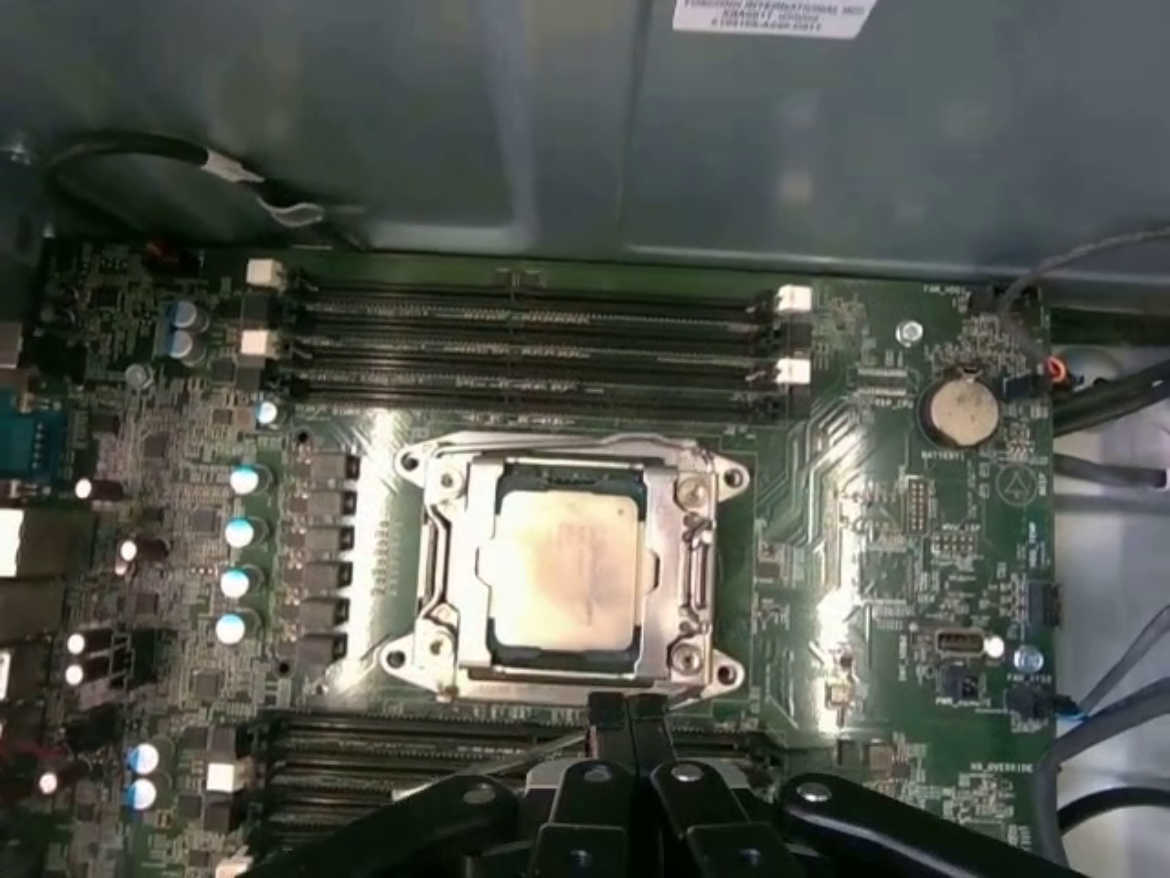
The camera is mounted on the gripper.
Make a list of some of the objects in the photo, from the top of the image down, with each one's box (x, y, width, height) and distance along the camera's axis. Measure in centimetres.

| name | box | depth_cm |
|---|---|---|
| black cable | [46, 130, 318, 119] | 19.5 |
| black cable | [996, 225, 174, 137] | 20.3 |
| green motherboard | [29, 245, 1029, 633] | 20.9 |
| black RAM slot | [296, 282, 475, 40] | 21.4 |
| cylindrical capacitor | [170, 300, 40, 33] | 20.6 |
| cylindrical capacitor | [166, 329, 41, 37] | 20.4 |
| black cable | [1053, 380, 117, 57] | 22.5 |
| cylindrical capacitor | [254, 401, 31, 27] | 20.3 |
| black cable | [1053, 454, 115, 36] | 22.5 |
| cylindrical capacitor | [229, 463, 43, 35] | 20.1 |
| cylindrical capacitor | [75, 477, 51, 24] | 19.7 |
| cylindrical capacitor | [223, 518, 44, 31] | 19.9 |
| cylindrical capacitor | [119, 534, 49, 29] | 19.8 |
| cylindrical capacitor | [219, 565, 44, 35] | 19.8 |
| cylindrical capacitor | [216, 609, 44, 37] | 19.7 |
| cylindrical capacitor | [66, 627, 47, 30] | 19.4 |
| cylindrical capacitor | [64, 653, 49, 33] | 19.5 |
| black cable | [1031, 679, 139, 188] | 16.7 |
| black cable | [1058, 787, 112, 47] | 20.8 |

